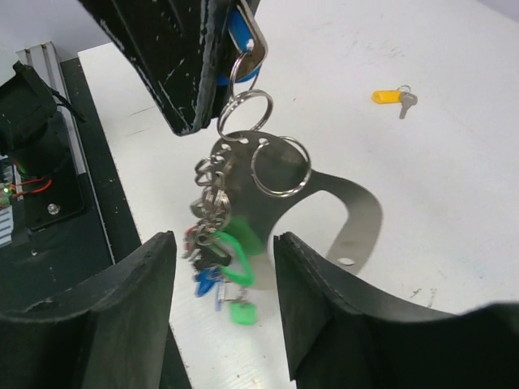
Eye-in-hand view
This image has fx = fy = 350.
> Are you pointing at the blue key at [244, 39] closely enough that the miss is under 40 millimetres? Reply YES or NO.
NO.
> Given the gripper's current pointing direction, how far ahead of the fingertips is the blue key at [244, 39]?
21 millimetres.
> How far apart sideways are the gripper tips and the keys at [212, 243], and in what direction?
7 millimetres to the left.
